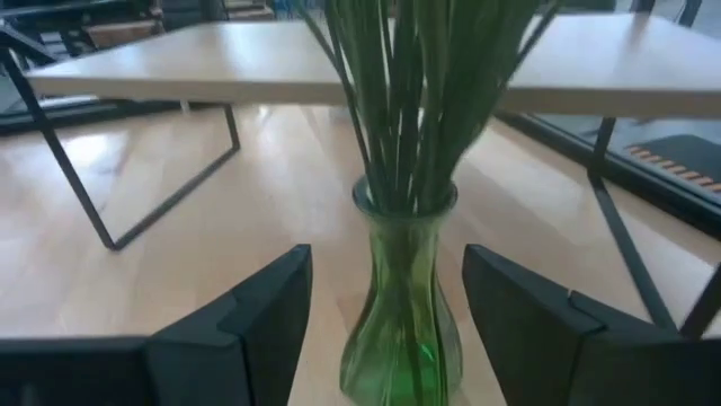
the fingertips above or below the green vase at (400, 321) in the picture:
above
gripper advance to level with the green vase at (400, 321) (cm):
3
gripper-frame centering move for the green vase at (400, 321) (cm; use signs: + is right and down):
[1, 5]
